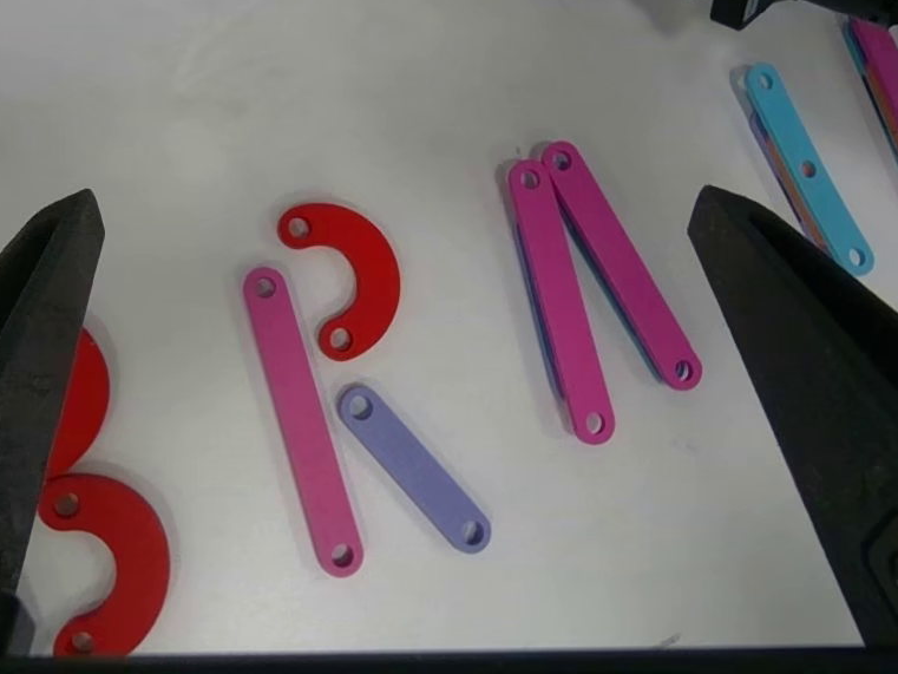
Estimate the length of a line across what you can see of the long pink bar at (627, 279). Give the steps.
Actual size: about 13.0 cm
Edges: (551, 145), (689, 387)
Apparent size = sqrt((689 - 551)^2 + (387 - 145)^2) = 279 px
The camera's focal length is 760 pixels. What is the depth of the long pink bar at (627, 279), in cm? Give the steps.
Distance from the camera = focal length * actual size / apparent size = 760 * 13.0 / 279 = 35.4 cm
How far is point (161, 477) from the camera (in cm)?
30.0
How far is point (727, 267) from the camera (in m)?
0.116
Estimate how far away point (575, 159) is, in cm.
35.4
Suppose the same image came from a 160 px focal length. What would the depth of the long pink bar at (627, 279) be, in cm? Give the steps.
Distance from the camera = focal length * actual size / apparent size = 160 * 13.0 / 279 = 7.5 cm
